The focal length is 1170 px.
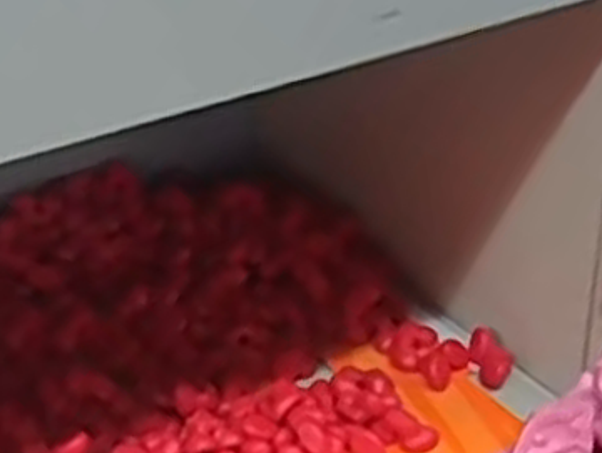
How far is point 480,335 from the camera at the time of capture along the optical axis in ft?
1.860

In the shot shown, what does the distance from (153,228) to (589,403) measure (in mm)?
270

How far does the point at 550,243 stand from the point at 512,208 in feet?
0.092

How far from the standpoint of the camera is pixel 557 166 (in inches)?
20.22

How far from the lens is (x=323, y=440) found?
1.627 feet

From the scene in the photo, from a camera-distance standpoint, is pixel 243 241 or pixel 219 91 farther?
pixel 243 241

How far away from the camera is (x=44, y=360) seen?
560 mm

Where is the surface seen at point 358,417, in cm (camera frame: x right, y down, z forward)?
(2.5, 8.4, 51.6)

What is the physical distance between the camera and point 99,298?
61.0cm

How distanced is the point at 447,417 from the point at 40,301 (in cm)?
21.0

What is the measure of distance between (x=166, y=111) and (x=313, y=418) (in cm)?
20.9

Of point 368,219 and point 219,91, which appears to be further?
point 368,219

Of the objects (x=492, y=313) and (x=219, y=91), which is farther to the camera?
(x=492, y=313)

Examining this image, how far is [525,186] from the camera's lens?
21.21 inches

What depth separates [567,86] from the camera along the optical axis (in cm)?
48.9

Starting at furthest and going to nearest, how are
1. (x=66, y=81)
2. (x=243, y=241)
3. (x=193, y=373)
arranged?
(x=243, y=241) > (x=193, y=373) > (x=66, y=81)

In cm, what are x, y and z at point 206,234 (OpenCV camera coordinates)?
(-5.1, 0.5, 63.3)

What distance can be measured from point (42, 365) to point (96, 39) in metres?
0.278

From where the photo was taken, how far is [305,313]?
1.930 feet

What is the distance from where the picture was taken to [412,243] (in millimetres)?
612

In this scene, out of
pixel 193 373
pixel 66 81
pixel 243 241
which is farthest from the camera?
pixel 243 241

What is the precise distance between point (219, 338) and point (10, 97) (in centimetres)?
27.6

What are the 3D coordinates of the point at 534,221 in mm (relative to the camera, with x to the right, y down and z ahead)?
(106, -2, 539)
